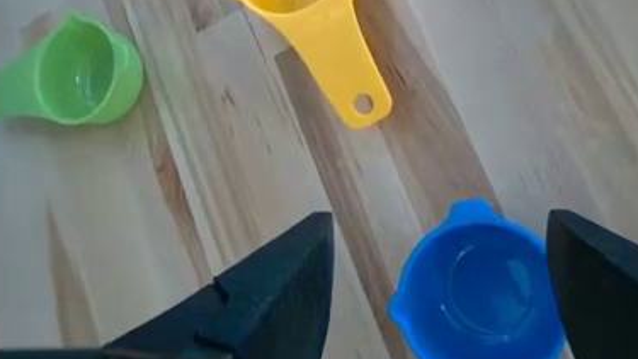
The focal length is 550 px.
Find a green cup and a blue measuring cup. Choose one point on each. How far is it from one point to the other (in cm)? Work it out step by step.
Green cup: at (72, 80), depth ~ 36.4 cm
Blue measuring cup: at (473, 310), depth ~ 28.6 cm
Difference across the image ~ 28.5 cm
Depth difference = 36.4 - 28.6 = 7.8 cm
Distance = sqrt(difference across the image**2 + depth difference**2) = sqrt(28.5**2 + 7.8**2) = 29.5 cm
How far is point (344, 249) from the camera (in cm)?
31.2
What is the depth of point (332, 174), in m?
0.319
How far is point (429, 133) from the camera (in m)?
0.305
